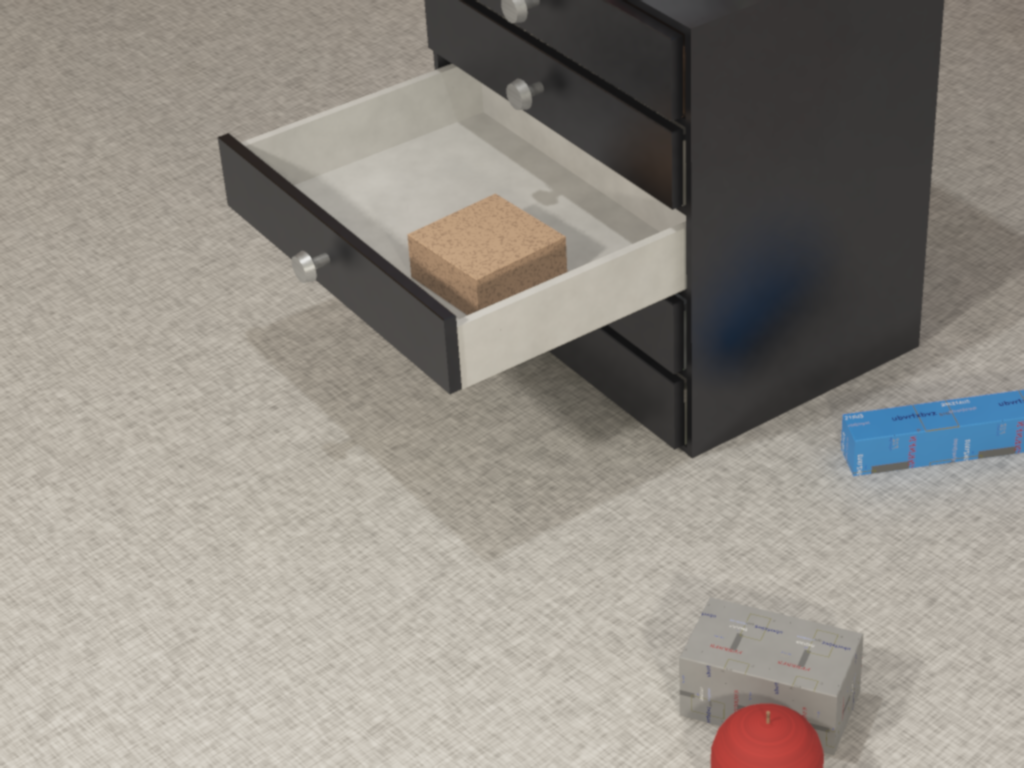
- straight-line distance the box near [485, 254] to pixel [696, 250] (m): 0.18
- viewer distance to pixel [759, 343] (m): 1.94
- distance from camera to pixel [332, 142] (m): 2.04
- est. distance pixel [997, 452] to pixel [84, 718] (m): 0.82
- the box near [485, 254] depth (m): 1.84
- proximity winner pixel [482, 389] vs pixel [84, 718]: pixel [84, 718]
